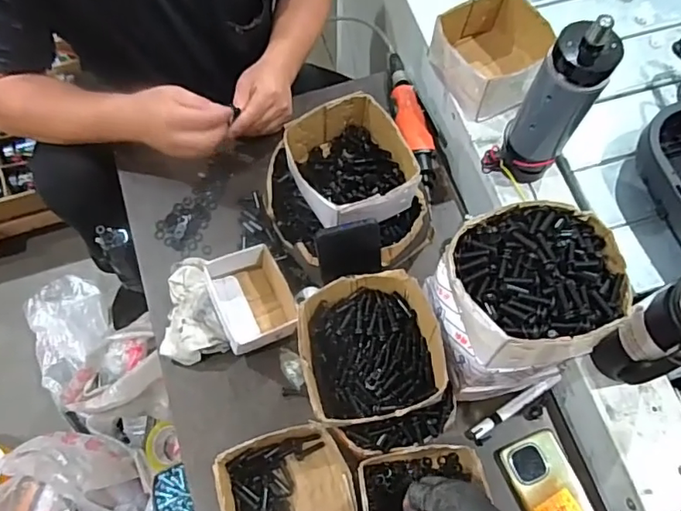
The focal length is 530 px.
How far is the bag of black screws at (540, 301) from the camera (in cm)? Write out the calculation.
Edge pixels: (439, 320), (626, 265)
Physical span parallel to the image plane ≈ 20.0 cm
Span in the image = √((626 − 439)² + (320 − 265)²) = 195 px
Distance from the camera = focal length × physical span ÷ span in the image = 530 × 20.0 ÷ 195 = 54.4 cm
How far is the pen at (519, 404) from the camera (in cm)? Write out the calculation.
Edge pixels: (471, 440), (558, 372)
Physical span parallel to the image plane ≈ 14.3 cm
Span in the image = √((558 − 471)² + (440 − 372)²) = 110 px
Distance from the camera = focal length × physical span ÷ span in the image = 530 × 14.3 ÷ 110 = 68.9 cm
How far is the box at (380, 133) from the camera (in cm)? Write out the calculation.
Edge pixels: (323, 104), (381, 221)
Physical span parallel to the image plane ≈ 17.2 cm
Span in the image = √((381 − 323)² + (221 − 104)²) = 131 px
Distance from the camera = focal length × physical span ÷ span in the image = 530 × 17.2 ÷ 131 = 69.6 cm
